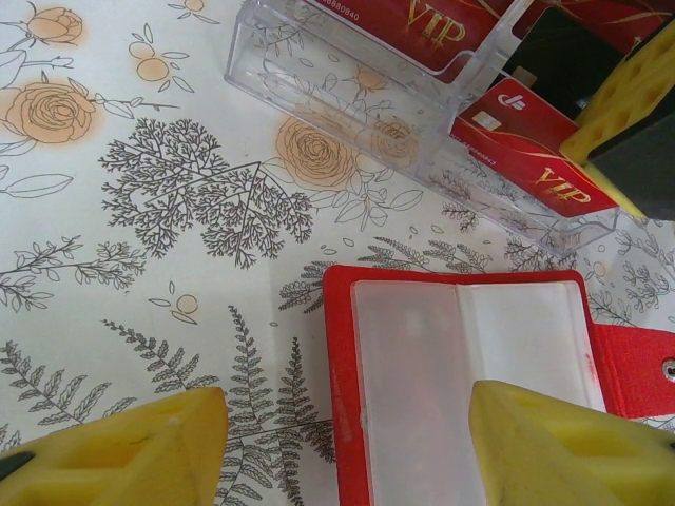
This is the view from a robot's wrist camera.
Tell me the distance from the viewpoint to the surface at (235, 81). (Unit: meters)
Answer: That's 0.186 meters.
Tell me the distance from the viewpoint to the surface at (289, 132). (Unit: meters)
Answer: That's 0.189 meters.
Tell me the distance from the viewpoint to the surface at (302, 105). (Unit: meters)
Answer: That's 0.195 meters.
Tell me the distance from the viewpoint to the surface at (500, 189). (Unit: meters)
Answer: That's 0.223 meters.
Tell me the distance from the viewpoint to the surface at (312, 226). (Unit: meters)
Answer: That's 0.180 meters.
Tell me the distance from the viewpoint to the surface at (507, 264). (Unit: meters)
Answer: That's 0.211 meters.
